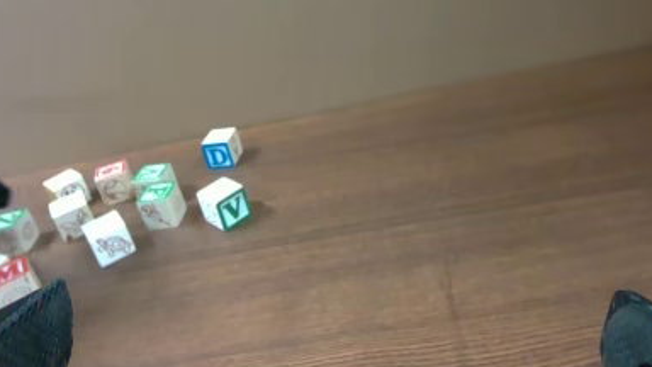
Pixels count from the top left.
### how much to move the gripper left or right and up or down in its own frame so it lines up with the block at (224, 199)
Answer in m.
Go 0.093 m to the left and 0.177 m down.

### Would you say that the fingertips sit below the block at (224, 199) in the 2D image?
Yes.

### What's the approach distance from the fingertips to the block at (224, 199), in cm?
30.5 cm forward.

